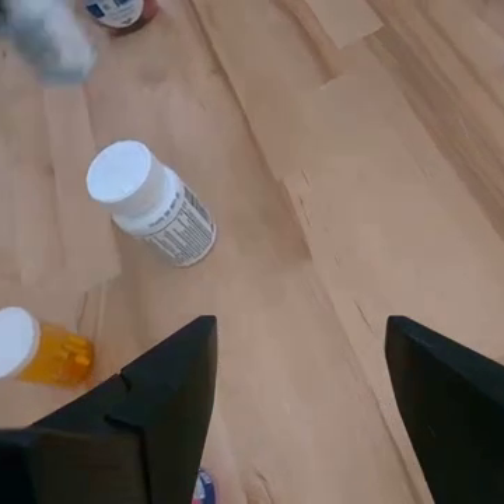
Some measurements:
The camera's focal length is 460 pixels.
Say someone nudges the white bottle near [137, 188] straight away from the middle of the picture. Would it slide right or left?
left
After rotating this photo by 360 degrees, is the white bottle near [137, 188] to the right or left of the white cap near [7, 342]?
right
